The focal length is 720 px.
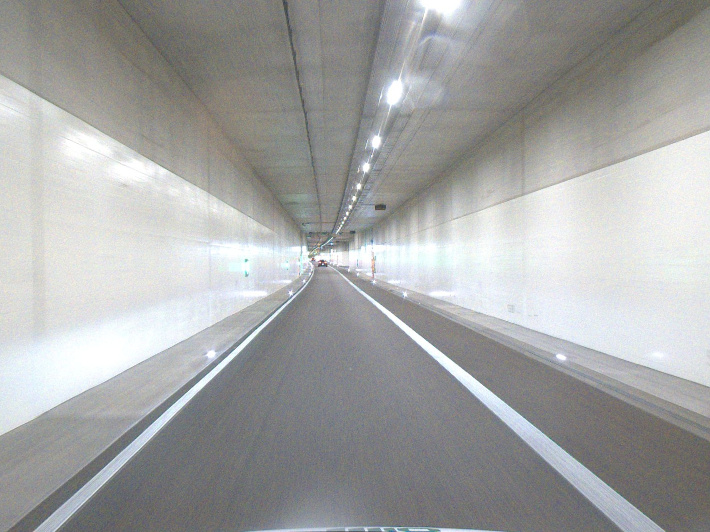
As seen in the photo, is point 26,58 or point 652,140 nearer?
point 26,58

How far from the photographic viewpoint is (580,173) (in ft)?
44.1

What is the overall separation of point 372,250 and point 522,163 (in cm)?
5444

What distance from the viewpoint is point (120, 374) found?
9.62 meters

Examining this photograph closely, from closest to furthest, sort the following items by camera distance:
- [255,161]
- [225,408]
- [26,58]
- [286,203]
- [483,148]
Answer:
1. [26,58]
2. [225,408]
3. [483,148]
4. [255,161]
5. [286,203]

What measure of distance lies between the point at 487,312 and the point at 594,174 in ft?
29.9

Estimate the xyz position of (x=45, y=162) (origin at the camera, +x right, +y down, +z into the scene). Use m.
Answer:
(-3.09, -0.98, 7.09)

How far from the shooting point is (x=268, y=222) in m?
33.2

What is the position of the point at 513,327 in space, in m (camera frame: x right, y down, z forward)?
(3.83, 1.42, 17.38)

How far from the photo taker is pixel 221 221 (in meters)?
18.6

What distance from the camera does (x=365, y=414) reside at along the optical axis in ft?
24.5

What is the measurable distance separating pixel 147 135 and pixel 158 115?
877 millimetres

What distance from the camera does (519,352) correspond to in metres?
13.0

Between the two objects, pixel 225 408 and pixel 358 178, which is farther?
pixel 358 178

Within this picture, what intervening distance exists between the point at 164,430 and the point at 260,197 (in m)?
23.6

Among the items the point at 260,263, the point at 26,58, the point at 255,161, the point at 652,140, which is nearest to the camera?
the point at 26,58

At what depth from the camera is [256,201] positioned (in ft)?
91.3

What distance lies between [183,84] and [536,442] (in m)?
10.2

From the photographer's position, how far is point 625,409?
7921mm

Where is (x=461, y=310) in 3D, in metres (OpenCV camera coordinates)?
(3.58, 1.41, 24.16)

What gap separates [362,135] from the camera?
19.3 meters

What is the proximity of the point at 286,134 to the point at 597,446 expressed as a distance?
1506 centimetres

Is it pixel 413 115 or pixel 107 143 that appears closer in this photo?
pixel 107 143
